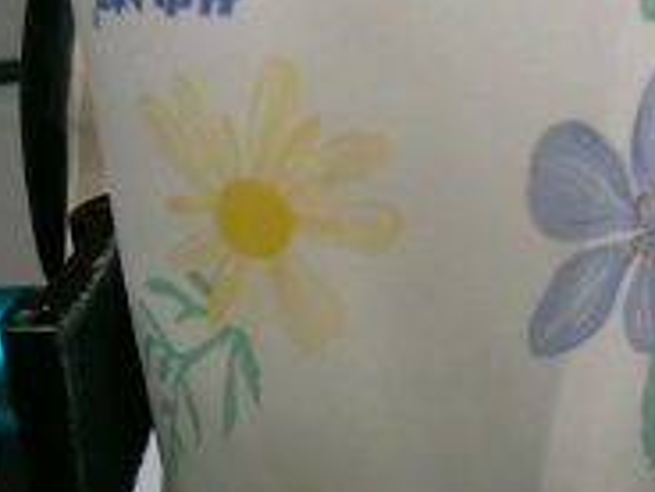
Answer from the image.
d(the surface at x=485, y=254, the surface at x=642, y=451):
0.03 metres
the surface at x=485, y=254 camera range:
0.07 metres
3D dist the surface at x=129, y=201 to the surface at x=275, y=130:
0.02 metres
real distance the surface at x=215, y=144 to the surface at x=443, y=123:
0.02 metres
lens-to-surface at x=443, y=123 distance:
0.06 metres
